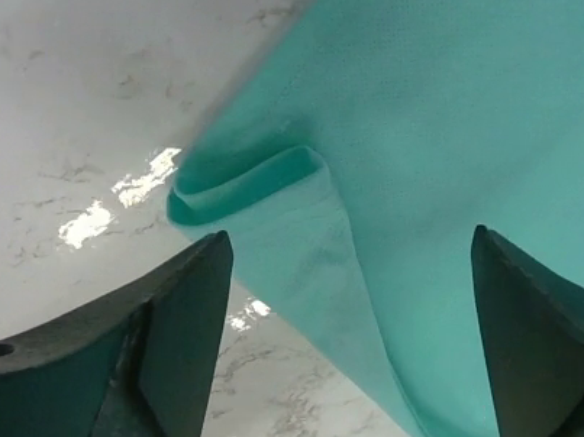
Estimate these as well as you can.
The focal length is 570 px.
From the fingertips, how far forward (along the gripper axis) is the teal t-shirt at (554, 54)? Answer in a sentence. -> The fingertips would draw even with the teal t-shirt after a forward move of 76 millimetres.
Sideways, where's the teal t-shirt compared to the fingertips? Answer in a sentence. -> In the left-right direction, the teal t-shirt is displaced from the claw by 71 millimetres right.
